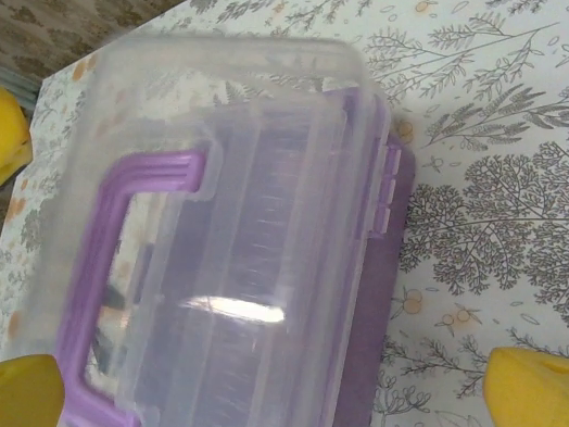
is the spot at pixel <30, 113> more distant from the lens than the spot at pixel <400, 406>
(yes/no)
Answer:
yes
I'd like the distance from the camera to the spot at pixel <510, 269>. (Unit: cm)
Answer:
23.9
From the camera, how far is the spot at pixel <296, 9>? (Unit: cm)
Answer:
39.9
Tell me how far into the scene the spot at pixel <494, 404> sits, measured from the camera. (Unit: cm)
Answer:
9.4
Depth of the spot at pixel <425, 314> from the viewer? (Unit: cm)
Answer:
26.0
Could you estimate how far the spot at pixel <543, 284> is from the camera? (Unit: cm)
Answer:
22.8
